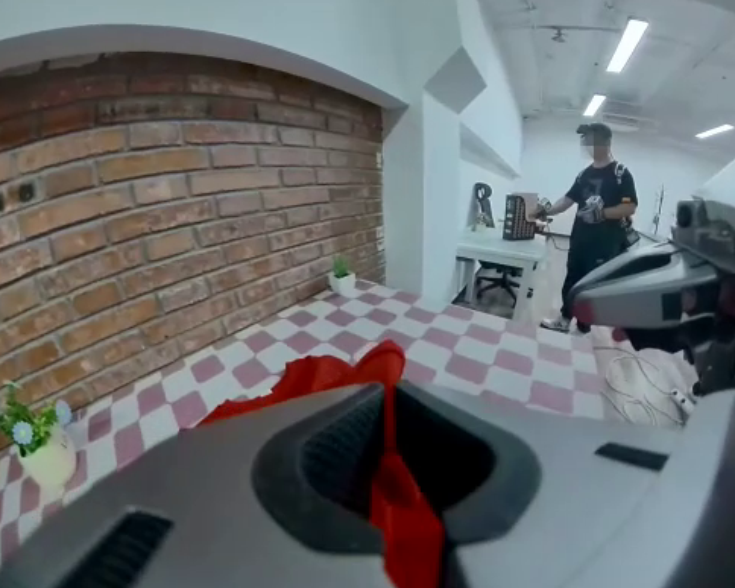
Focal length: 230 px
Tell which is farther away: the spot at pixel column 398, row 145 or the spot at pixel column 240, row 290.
the spot at pixel column 398, row 145

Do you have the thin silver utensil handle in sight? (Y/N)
N

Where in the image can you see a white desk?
column 504, row 249

